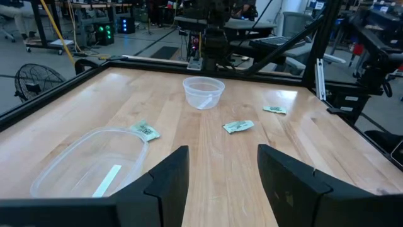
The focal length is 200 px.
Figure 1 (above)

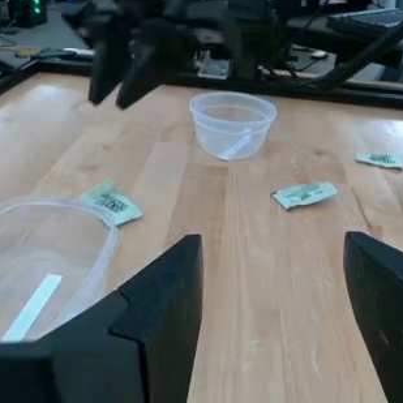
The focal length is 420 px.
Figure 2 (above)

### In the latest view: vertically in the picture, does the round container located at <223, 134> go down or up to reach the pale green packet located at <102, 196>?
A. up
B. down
B

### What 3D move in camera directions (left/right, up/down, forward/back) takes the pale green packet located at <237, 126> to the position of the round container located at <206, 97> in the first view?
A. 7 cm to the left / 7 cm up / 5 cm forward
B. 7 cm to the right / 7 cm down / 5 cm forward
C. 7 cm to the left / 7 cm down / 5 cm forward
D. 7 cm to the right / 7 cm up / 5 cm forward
A

